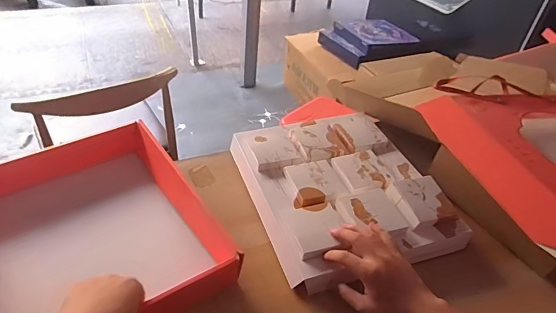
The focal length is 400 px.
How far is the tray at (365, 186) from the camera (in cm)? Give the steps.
Edge pixels: (268, 238), (441, 188)
True size ≈ 32.4 cm
Apparent size = √((441 − 268)² + (238 − 188)²) = 180 px
Depth = focal length × true size / apparent size = 400 × 32.4 / 180 = 72.0 cm
